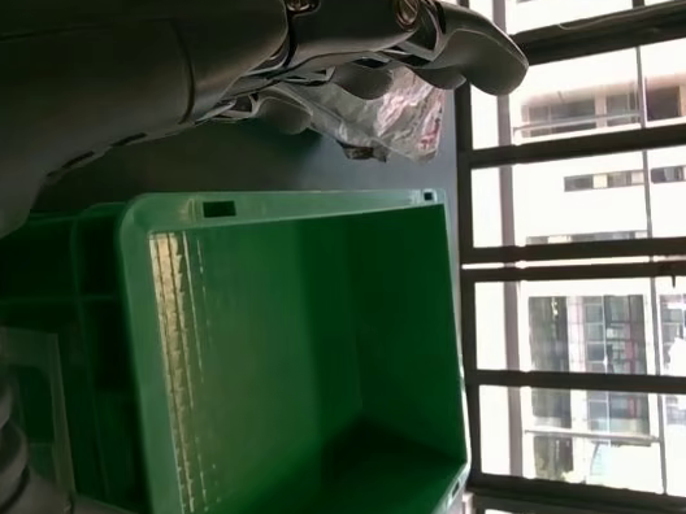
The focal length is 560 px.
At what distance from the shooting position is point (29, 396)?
28.1 cm

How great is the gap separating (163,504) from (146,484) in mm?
12

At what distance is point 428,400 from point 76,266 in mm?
425

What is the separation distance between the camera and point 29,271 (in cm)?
25.6

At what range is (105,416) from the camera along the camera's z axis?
237 mm

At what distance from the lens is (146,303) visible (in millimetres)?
229

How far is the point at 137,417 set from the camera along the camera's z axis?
22.6 cm

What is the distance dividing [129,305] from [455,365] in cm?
40.2

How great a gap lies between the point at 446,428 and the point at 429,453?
3.3cm

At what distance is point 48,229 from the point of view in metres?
0.246

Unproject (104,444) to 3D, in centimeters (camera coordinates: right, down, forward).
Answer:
(-9.9, 7.9, 23.9)

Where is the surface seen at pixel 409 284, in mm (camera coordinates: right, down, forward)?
(69, 29, 572)

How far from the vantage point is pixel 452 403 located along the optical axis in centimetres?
56.7

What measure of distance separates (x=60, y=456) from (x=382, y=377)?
0.377m

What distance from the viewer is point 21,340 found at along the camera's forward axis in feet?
0.906

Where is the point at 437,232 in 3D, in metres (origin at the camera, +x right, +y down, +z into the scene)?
(0.094, -0.024, 0.555)

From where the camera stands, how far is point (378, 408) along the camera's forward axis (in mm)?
612
